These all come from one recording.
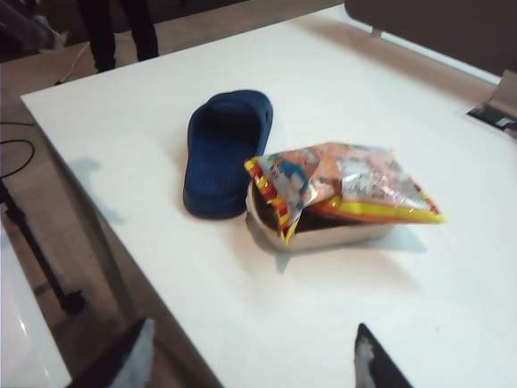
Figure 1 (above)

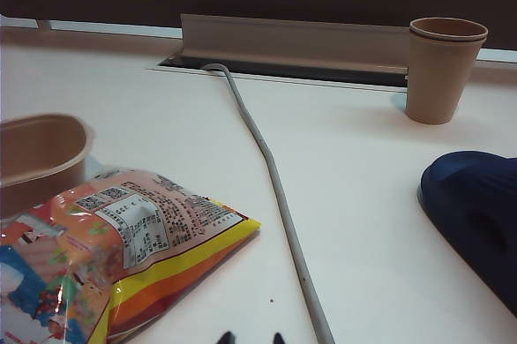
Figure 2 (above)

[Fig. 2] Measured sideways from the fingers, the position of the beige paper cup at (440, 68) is 6.2 in right.
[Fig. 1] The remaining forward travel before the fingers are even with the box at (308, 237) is 10.5 in.
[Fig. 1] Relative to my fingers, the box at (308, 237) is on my right.
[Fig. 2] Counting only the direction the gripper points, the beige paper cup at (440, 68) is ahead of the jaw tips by 14.0 in.
